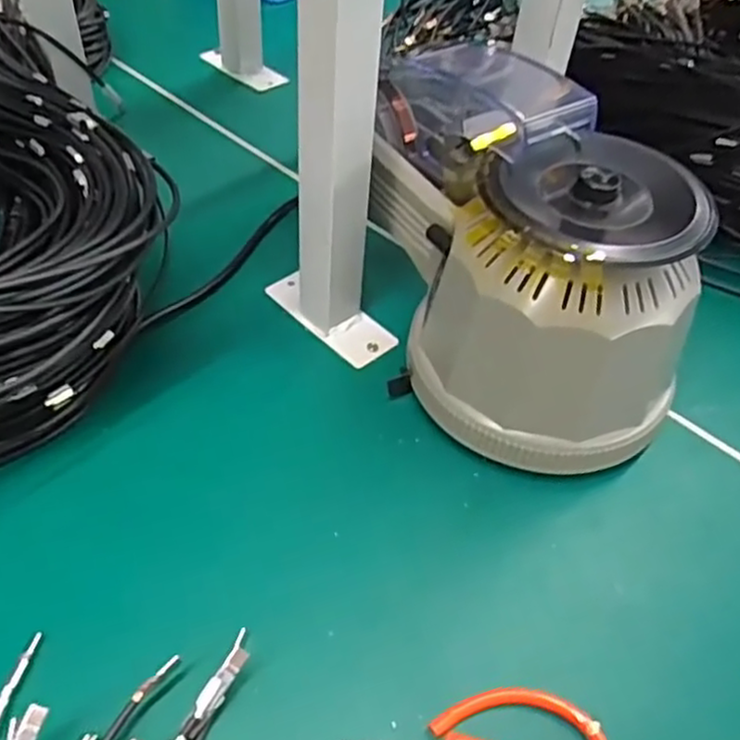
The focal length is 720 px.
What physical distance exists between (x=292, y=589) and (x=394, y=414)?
127 millimetres

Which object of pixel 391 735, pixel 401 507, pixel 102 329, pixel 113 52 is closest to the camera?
pixel 391 735

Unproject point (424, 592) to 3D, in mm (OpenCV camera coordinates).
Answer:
(28, 114, 369)

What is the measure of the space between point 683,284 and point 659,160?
0.07 metres

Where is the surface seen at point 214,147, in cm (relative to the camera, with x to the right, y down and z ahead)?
(-14.1, -20.1, 65.0)

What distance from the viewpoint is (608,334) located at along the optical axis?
35.2cm

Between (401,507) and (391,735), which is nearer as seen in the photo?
(391,735)

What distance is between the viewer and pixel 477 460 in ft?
1.39

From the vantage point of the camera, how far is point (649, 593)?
0.39 metres

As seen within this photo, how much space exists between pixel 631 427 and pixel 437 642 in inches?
6.32

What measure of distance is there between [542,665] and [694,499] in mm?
143

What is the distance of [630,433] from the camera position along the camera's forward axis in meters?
0.41

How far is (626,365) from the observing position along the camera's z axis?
374 millimetres

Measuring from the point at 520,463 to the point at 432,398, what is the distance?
63mm

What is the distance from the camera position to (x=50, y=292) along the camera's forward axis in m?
0.33

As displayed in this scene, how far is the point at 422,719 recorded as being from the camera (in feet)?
1.08

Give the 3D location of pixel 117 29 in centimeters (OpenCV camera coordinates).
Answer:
(-27.9, -37.7, 79.2)

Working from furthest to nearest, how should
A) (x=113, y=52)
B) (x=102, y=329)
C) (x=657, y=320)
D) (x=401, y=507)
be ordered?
(x=113, y=52) > (x=102, y=329) > (x=401, y=507) > (x=657, y=320)

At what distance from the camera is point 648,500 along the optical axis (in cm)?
42.1

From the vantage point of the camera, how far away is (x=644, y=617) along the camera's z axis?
37.7 centimetres

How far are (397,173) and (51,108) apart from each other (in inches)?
8.23

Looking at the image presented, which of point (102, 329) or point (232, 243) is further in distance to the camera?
point (232, 243)

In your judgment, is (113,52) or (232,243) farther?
(113,52)
